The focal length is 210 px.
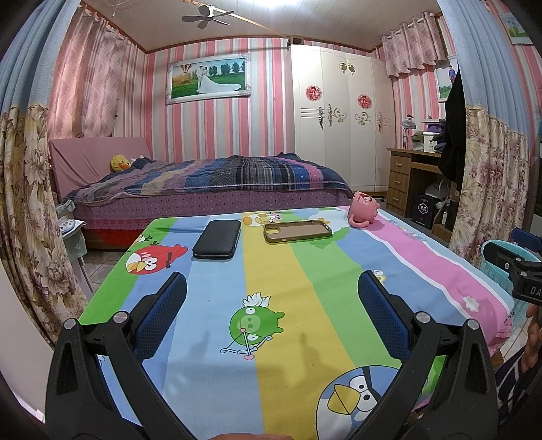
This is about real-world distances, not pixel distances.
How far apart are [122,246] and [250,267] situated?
4.742 ft

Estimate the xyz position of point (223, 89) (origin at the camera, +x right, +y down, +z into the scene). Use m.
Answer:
(-0.720, -1.915, 2.725)

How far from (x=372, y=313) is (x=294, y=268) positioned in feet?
0.860

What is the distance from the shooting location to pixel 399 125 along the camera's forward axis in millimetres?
2485

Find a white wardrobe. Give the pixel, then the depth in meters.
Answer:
[342,118], 2.468 meters

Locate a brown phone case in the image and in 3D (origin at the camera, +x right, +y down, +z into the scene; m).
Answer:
[298, 231], at (0.063, 0.036, 0.477)

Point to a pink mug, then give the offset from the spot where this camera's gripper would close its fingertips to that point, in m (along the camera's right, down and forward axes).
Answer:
(364, 208), offset (0.238, -0.052, 0.365)

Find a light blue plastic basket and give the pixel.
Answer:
(497, 272)

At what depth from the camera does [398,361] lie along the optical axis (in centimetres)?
14.9

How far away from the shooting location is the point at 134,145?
2.426m

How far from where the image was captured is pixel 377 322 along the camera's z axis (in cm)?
8.0

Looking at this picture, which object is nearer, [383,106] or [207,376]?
[207,376]

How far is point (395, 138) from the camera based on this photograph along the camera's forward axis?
2609 mm

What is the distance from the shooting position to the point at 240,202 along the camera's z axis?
123.1cm

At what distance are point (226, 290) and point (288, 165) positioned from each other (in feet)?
4.080

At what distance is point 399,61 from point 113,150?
3.951 metres

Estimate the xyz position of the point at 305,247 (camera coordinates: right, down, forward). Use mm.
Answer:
(69, 63, 413)

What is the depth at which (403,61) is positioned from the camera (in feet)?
6.048

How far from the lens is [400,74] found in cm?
209.1

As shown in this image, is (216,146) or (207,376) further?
(216,146)

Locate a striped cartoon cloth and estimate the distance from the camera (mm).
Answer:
(271, 288), 296 mm

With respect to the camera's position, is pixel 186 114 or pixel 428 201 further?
pixel 186 114

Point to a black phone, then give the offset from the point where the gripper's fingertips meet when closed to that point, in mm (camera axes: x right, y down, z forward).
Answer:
(217, 239), offset (-110, 15, 290)
